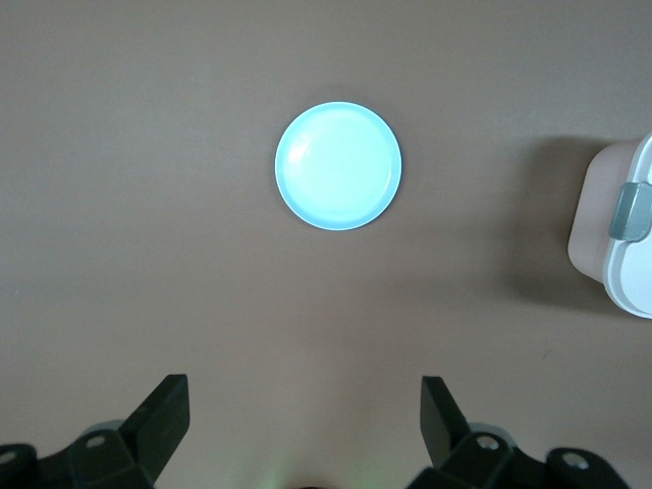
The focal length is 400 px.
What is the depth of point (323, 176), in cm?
59.0
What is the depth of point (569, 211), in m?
0.589
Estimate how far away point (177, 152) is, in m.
0.601
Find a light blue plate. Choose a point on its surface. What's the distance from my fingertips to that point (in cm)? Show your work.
Where the fingertips would meet: at (304, 398), depth ≈ 16.4 cm
Light blue plate: at (338, 153), depth ≈ 58.2 cm
Ahead = object depth - fingertip depth = 58.2 - 16.4 = 41.8 cm
Right of the fingertips ≈ 2.4 cm
Down from the fingertips ≈ -20.3 cm
Straight-line distance = sqrt(ahead^2 + right^2 + down^2) = sqrt(41.8^2 + 2.4^2 + (-20.3)^2) = 46.5 cm
